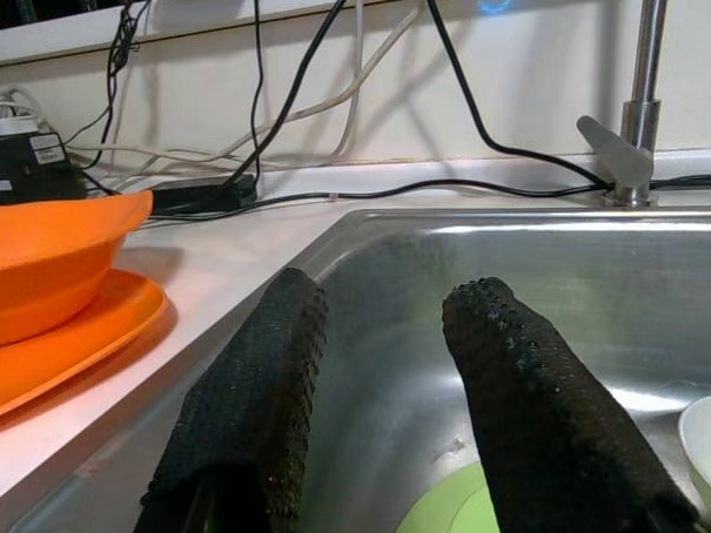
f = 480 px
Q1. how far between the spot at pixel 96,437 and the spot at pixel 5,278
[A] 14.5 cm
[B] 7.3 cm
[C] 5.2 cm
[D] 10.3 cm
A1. D

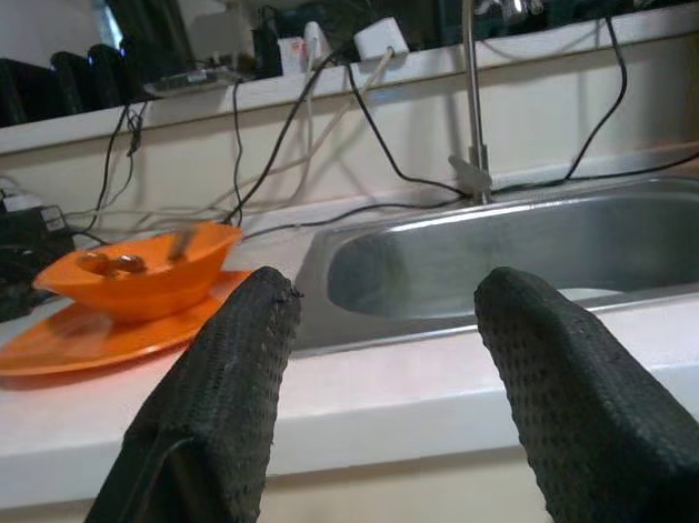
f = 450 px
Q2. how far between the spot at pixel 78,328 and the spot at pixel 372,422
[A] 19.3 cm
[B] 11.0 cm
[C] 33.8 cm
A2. C

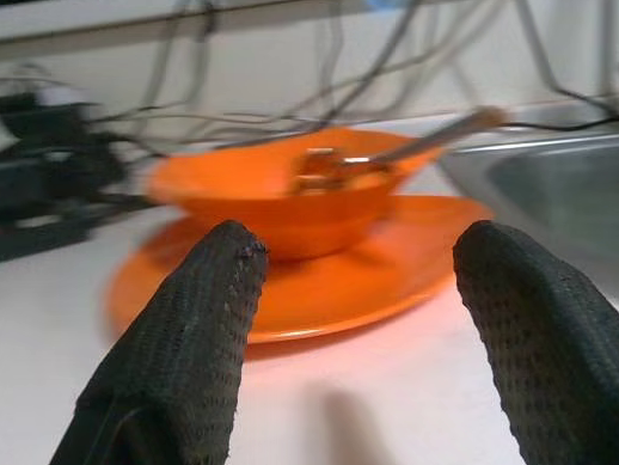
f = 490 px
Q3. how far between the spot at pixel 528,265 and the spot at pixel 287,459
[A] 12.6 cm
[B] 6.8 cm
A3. A

